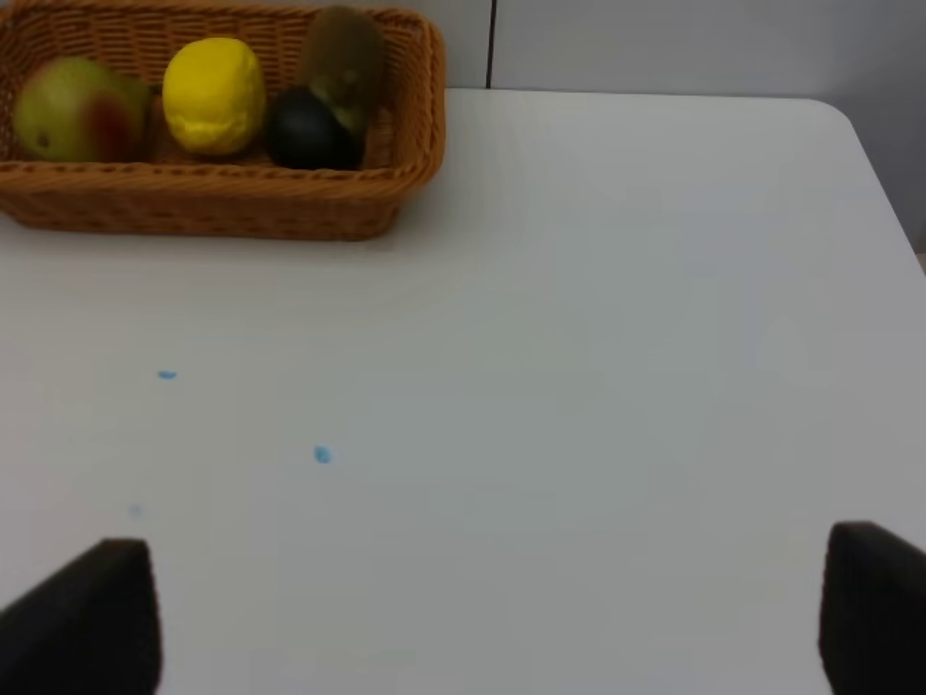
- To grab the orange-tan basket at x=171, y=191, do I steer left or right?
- Left
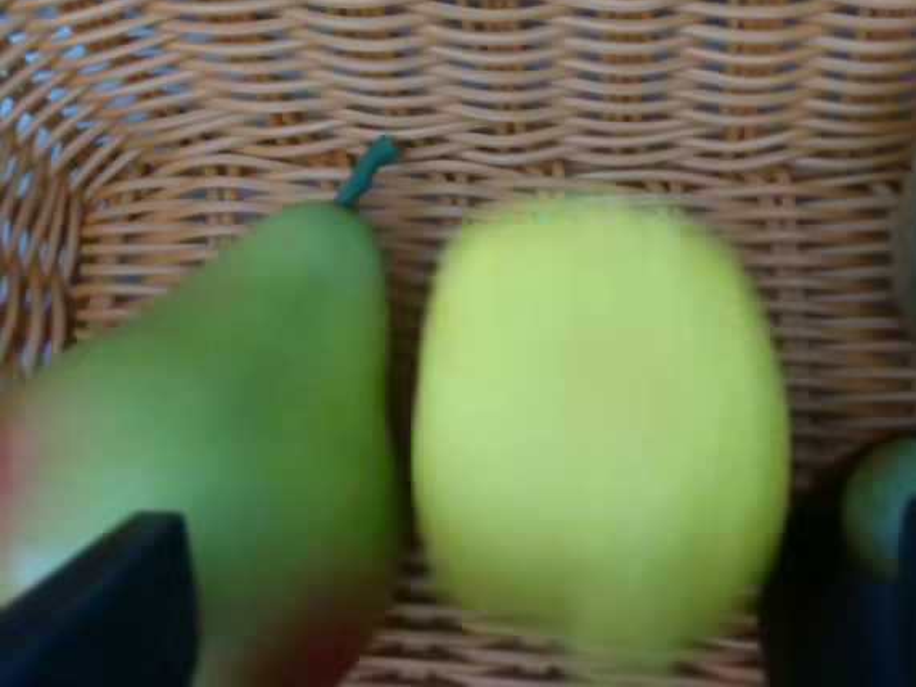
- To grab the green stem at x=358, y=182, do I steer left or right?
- Left
